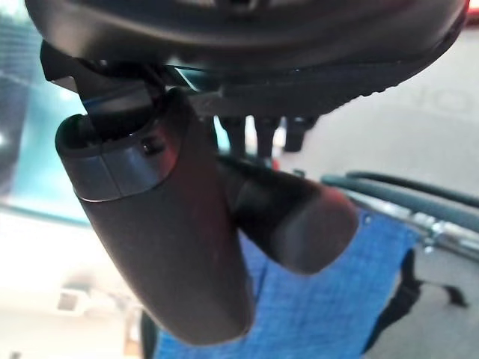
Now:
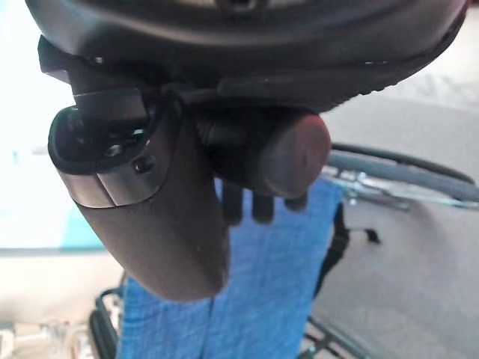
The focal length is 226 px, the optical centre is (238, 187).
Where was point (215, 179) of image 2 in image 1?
moved
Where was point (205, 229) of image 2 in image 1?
moved
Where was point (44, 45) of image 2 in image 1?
on the gripper
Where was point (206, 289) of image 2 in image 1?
on the gripper
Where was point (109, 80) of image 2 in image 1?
on the gripper
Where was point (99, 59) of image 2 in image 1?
on the gripper
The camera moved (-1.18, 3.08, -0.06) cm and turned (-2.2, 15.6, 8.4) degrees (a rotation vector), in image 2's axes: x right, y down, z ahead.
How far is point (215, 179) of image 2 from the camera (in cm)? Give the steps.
In image 1: it moved, so can't triangulate
Depth by eye ≈ 8.7 cm
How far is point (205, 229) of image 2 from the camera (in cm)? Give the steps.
In image 1: it moved, so can't triangulate
Depth by eye ≈ 7.2 cm
